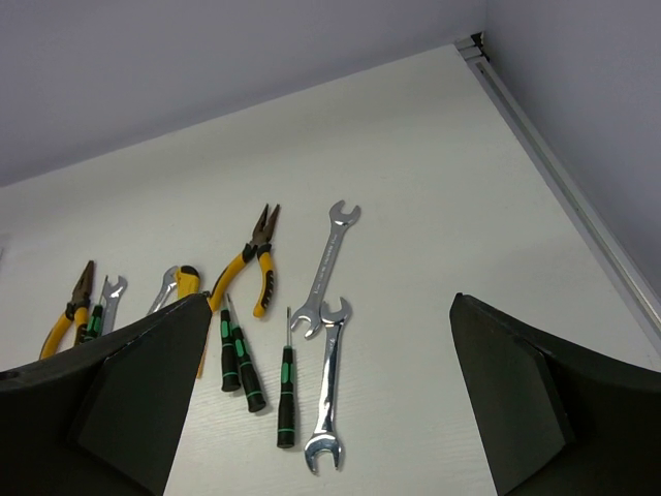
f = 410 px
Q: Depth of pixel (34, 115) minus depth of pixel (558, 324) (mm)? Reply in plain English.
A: Pixel (34, 115) is 282 millimetres farther back.
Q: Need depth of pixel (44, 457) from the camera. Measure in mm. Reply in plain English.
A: 67 millimetres or so.
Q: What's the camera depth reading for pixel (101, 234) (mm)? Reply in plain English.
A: 600 millimetres.
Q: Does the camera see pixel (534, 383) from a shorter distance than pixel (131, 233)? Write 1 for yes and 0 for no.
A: 1
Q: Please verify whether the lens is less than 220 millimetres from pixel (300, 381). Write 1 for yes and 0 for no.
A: 0
